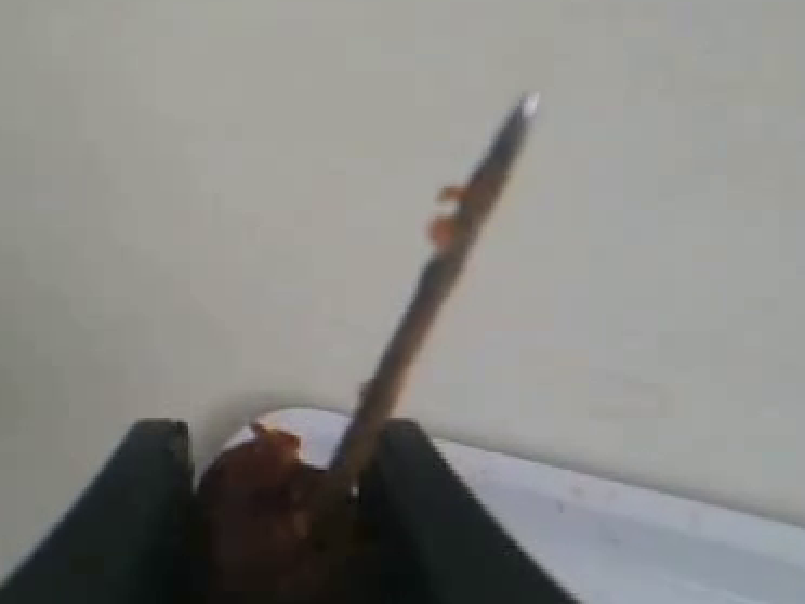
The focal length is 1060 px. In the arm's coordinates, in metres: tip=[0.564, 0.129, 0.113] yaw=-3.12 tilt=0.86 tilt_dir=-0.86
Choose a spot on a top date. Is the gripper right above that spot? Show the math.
Top date: pixel (265, 579)
Going straight down, the gripper lands at: (287, 502)
Error right in the image ≈ 0.009 m, after correcting for the viewing angle (in raw pixels, the point is left of the landing spot)
Error up in the image ≈ -0.007 m
Image right, in the arm's axes = (cos(yaw), sin(yaw)) = (cos(-3.12), sin(-3.12)) = (-1.000, -0.022)
Image up, in the arm's axes = (-sin(yaw), cos(yaw)) = (0.022, -1.000)
Move = error right × image right + error up × image up = 0.009 × (-1.000, -0.022) + (-0.007) × (0.022, -1.000) = (-0.009, 0.007) m
Target = tip + move = (0.564, 0.129) + (-0.009, 0.007) = (0.555, 0.136) m
Distance to move = √((-0.009)² + 0.007²) = 0.011 m
Lined up (within 0.02 m)? 0.011 < 0.02, so yes
